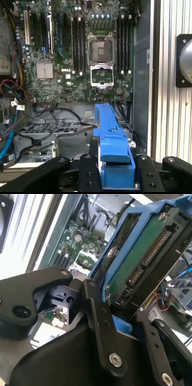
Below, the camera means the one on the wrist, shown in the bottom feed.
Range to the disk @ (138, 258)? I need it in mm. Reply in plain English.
Measured from the camera, the disk @ (138, 258) is 108 mm away.
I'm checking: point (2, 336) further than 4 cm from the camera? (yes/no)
Yes
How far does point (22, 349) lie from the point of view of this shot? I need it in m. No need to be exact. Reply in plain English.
The distance from the camera to point (22, 349) is 0.06 m.
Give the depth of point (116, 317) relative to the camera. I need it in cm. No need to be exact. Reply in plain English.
The z-distance from the camera to point (116, 317) is 11 cm.
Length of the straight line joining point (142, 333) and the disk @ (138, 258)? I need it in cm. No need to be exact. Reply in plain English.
The estimated distance from the disk @ (138, 258) to point (142, 333) is 5 cm.
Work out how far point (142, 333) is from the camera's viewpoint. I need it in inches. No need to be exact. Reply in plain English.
In this image, the depth of point (142, 333) is roughly 4 in.
